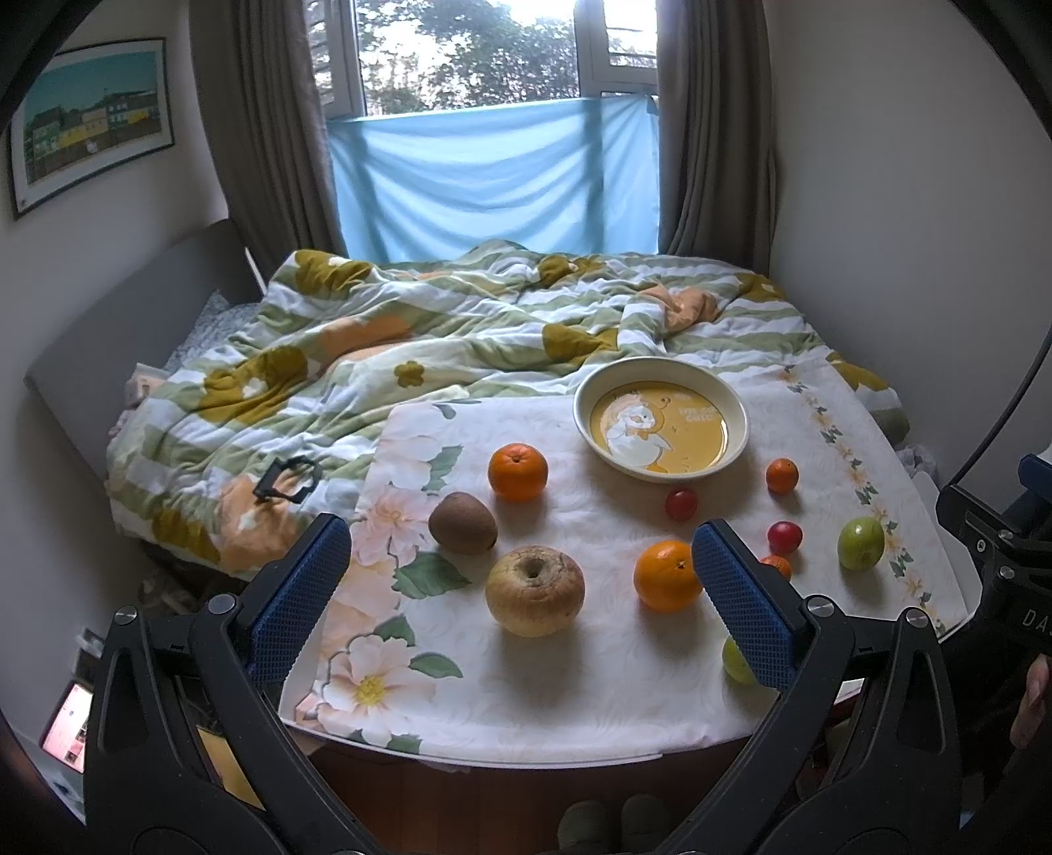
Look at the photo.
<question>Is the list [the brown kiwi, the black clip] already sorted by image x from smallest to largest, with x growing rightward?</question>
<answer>no</answer>
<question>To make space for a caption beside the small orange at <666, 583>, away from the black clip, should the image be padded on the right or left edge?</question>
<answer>right</answer>
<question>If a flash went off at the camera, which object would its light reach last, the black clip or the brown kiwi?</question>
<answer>the black clip</answer>
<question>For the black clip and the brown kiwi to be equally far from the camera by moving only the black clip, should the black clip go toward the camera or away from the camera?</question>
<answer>toward the camera</answer>
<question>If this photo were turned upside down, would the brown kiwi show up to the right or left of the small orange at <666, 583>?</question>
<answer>right</answer>
